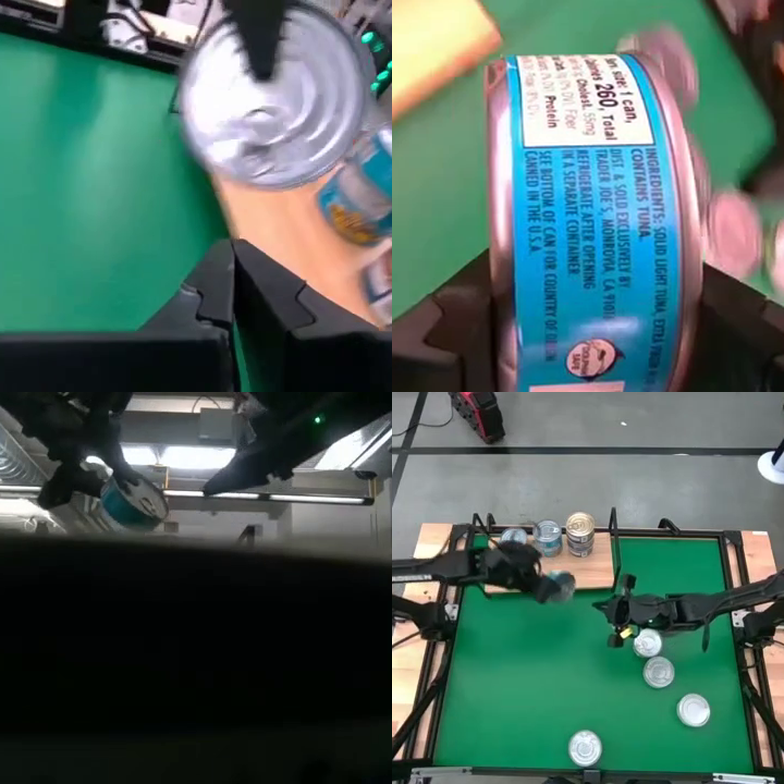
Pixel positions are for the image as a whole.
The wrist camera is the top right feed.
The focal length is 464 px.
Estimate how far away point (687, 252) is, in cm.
7.4
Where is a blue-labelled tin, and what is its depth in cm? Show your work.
Pixel: (588, 204)
Edges: (491, 239), (701, 232)
Apparent span = √((701 − 491)² + (239 − 232)²) = 210 px
Actual span ≈ 3.4 cm
Distance = focal length × actual span ÷ apparent span = 464 × 3.4 ÷ 210 = 7.5 cm
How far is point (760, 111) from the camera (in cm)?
58.5
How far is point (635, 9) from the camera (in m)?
0.477
